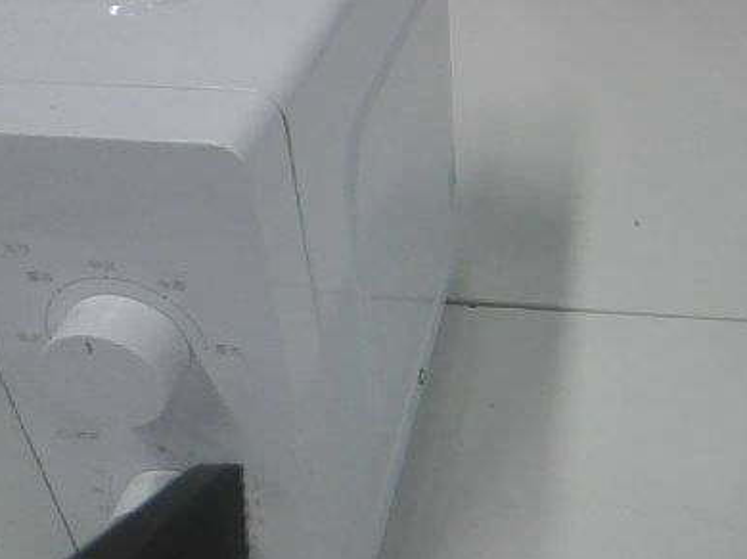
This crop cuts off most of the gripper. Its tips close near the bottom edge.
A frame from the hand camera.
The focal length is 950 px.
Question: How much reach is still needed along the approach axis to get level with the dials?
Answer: Approximately 14.2 centimeters

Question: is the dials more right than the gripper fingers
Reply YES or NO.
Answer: NO

